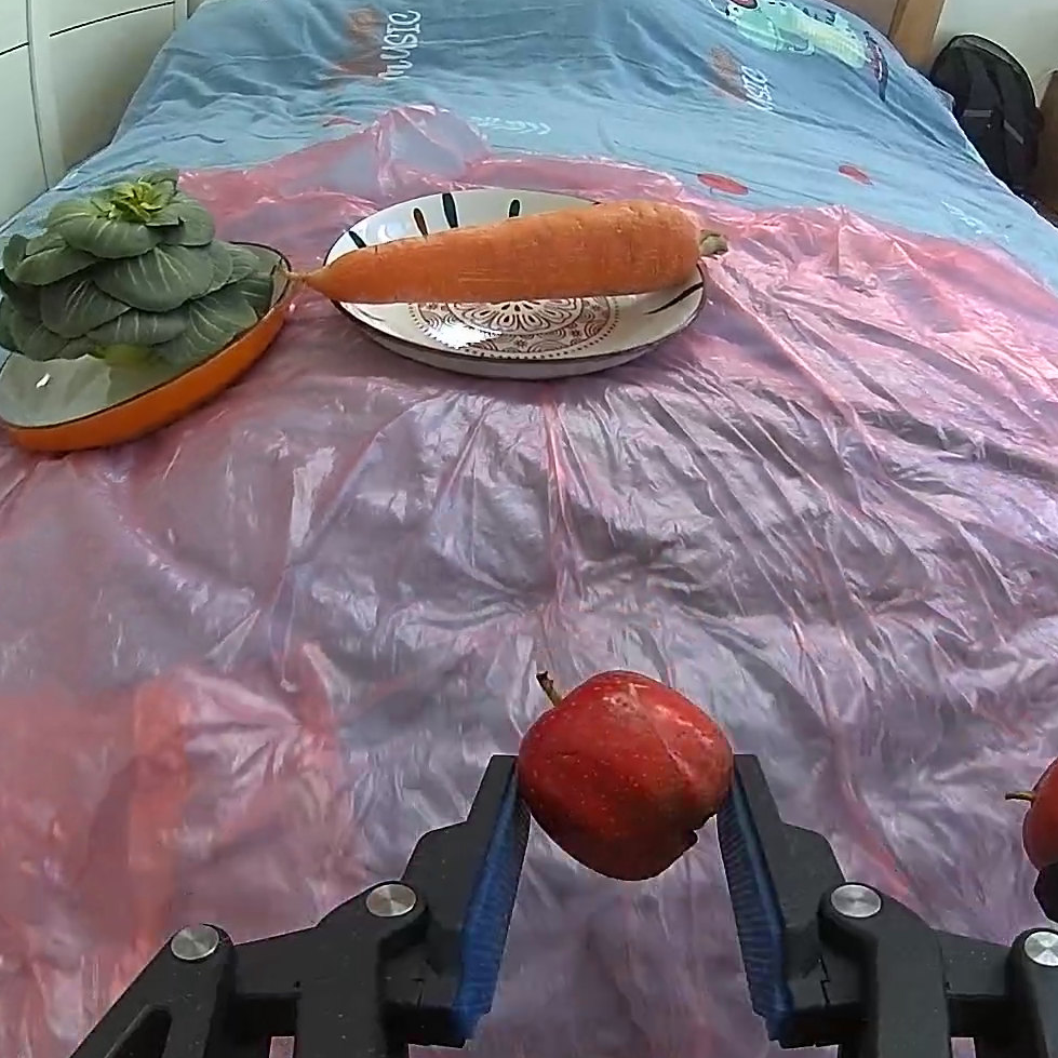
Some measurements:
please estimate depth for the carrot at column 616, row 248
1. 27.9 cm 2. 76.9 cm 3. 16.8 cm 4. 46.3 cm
1.
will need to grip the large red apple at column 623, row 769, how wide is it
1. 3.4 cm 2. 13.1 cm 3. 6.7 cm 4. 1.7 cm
1.
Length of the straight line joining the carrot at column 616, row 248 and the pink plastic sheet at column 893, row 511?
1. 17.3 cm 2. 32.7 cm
1.
